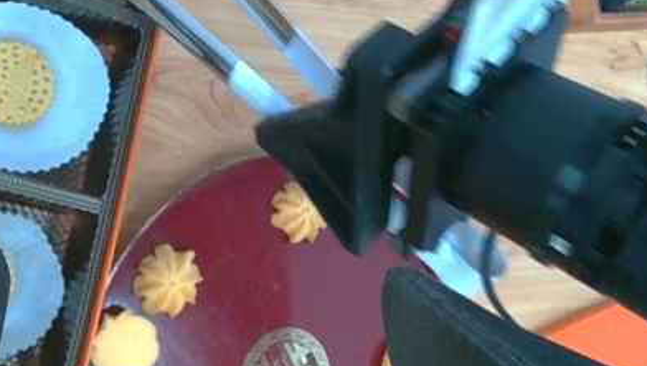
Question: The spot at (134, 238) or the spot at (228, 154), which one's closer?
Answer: the spot at (134, 238)

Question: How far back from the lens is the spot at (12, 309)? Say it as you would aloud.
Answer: three hundred sixty-one millimetres

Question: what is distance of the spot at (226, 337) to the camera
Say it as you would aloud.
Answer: four hundred forty-five millimetres

